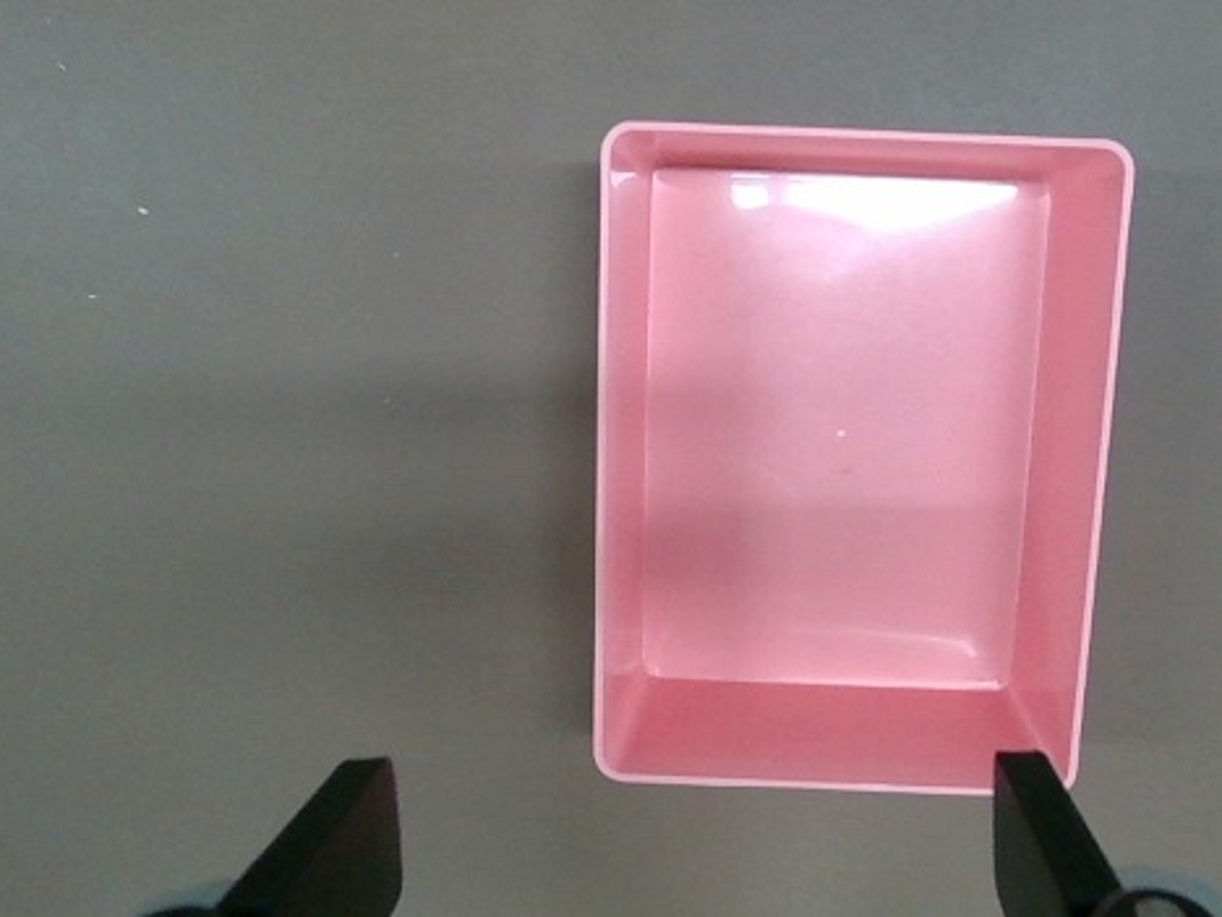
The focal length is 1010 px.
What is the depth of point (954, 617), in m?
0.590
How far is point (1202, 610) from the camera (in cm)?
58.5
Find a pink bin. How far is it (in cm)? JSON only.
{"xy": [857, 327], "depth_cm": 56.4}
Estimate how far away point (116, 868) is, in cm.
62.2
